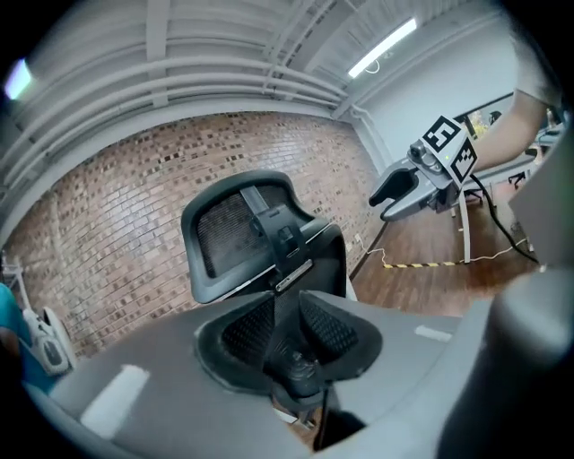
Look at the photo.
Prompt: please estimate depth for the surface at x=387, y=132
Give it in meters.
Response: Approximately 2.11 meters

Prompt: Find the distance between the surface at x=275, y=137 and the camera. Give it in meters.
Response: Approximately 1.42 meters

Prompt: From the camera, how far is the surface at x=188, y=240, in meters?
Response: Approximately 0.24 meters

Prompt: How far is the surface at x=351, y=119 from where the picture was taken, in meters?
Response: Approximately 2.56 meters

